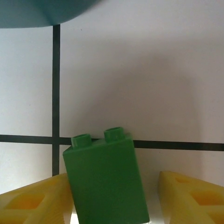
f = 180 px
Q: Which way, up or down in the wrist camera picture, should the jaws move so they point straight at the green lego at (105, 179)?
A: up
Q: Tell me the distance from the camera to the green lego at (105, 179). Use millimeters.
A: 78 millimetres
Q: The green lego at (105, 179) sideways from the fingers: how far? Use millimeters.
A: 5 millimetres to the left
